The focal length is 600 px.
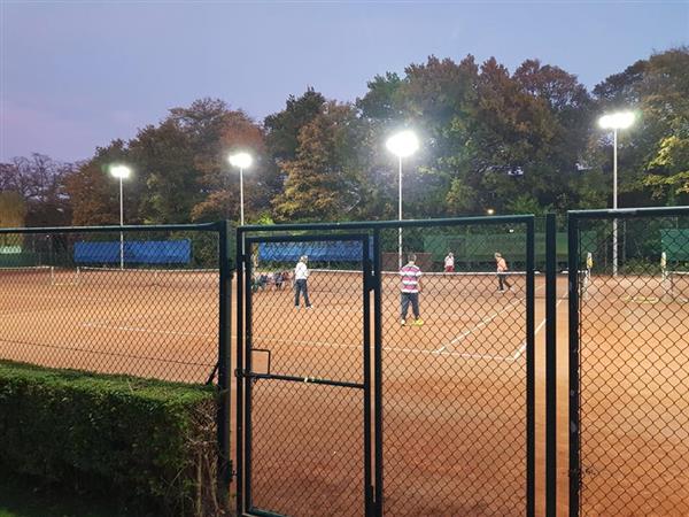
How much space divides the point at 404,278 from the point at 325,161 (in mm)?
39169

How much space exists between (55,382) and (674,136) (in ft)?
143

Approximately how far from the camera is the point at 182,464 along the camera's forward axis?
398 cm

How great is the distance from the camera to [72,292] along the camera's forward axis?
24781 mm

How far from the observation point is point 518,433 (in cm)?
673

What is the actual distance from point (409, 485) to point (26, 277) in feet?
102

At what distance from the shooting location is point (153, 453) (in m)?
4.03

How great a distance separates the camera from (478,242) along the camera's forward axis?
74.6ft

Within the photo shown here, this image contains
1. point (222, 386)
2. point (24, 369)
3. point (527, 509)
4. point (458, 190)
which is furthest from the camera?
point (458, 190)

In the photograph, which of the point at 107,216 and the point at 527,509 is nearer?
the point at 527,509

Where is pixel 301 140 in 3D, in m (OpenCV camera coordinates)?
(-3.94, -10.77, 55.00)

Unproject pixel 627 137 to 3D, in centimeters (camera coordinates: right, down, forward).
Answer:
(2079, -890, 4416)

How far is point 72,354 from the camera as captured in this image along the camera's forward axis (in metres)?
11.6

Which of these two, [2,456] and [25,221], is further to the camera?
[25,221]

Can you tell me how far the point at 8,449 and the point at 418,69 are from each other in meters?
50.8

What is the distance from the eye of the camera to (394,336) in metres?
14.7

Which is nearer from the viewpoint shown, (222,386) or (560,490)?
(222,386)

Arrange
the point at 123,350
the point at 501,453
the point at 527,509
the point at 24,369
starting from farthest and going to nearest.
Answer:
the point at 123,350, the point at 501,453, the point at 24,369, the point at 527,509

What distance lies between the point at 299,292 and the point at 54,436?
14.3 metres

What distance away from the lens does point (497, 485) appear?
5.30 m

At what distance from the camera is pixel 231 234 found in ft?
13.9

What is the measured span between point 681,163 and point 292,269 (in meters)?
30.1

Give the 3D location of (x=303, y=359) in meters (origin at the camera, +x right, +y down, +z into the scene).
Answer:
(-0.79, 1.94, 11.59)
